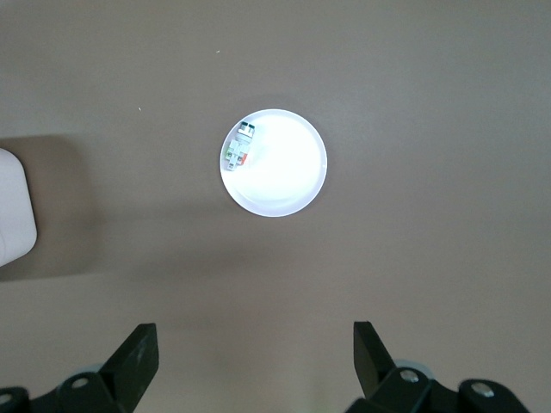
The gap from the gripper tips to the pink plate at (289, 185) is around 44 cm.
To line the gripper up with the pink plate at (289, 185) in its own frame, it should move 4 cm to the right and 5 cm up.
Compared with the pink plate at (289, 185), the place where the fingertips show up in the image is lower.
